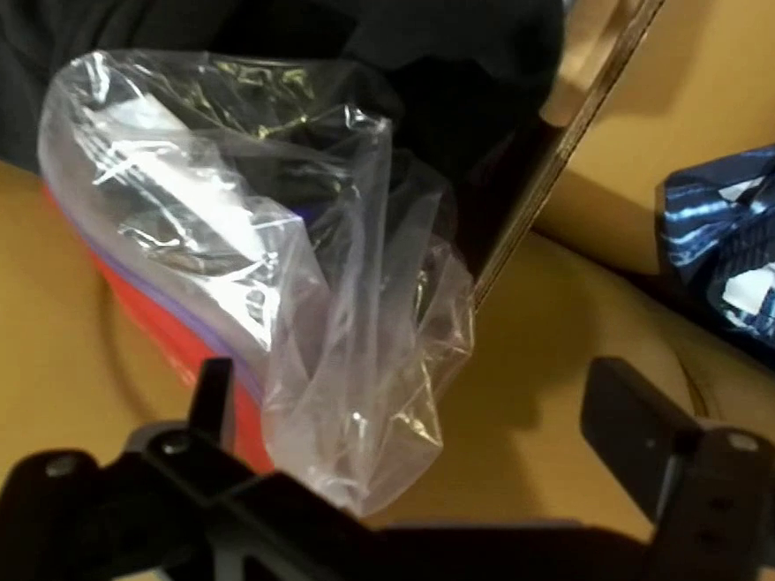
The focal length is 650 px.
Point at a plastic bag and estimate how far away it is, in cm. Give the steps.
Location: (231, 184)
Edge pixels: (140, 51), (434, 395)
Size in the image = √((434 − 140)² + (395 − 51)²) = 453 px
True size ≈ 19.2 cm
Depth = focal length × true size / size in the image = 650 × 19.2 / 453 = 27.5 cm
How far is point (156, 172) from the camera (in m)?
0.272
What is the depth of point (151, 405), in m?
0.320
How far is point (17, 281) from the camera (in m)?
0.348
